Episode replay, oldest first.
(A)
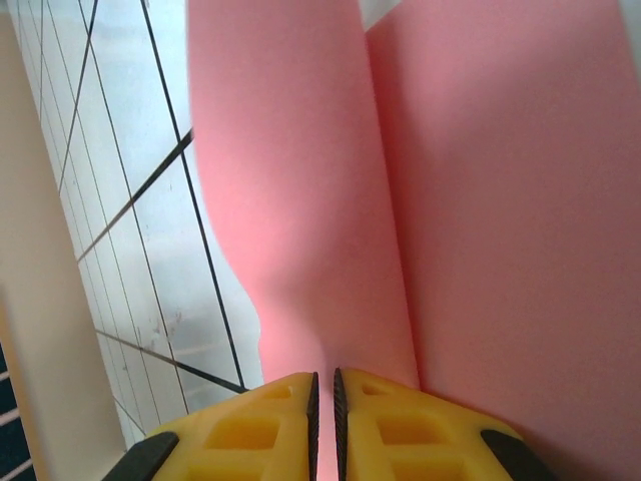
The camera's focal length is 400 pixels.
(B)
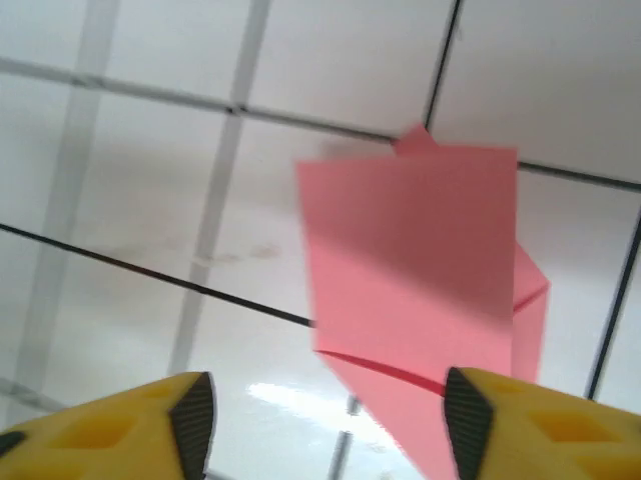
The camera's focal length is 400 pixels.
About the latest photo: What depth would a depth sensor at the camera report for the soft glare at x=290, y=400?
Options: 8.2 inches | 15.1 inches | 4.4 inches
8.2 inches

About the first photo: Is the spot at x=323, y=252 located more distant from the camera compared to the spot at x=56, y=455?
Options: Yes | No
No

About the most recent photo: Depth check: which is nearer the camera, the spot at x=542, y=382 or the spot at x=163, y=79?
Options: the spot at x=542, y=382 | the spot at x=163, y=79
the spot at x=542, y=382

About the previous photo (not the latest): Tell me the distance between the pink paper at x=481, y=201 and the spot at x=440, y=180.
0.3 inches

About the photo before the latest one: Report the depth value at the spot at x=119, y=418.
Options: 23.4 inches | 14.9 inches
23.4 inches

